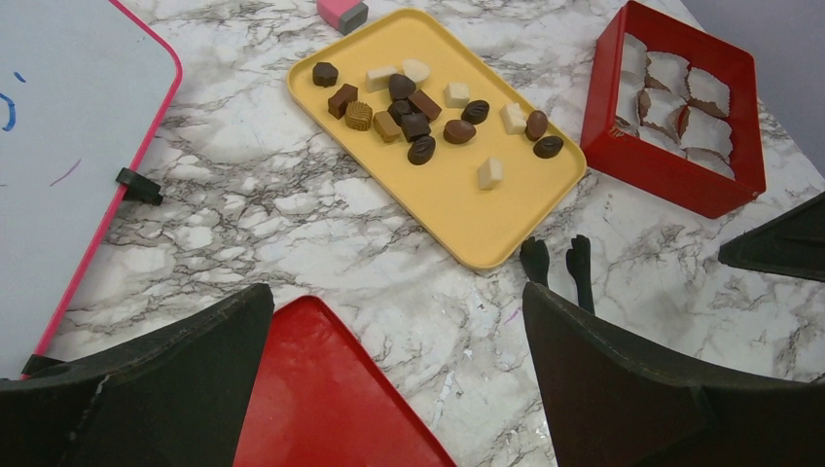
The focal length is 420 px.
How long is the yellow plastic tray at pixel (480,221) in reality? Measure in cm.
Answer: about 31.2 centimeters
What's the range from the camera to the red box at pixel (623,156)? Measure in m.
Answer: about 0.480 meters
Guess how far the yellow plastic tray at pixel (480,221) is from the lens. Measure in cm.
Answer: about 44.2 centimeters
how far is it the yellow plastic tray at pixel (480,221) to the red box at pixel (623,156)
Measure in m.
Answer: about 0.190 meters
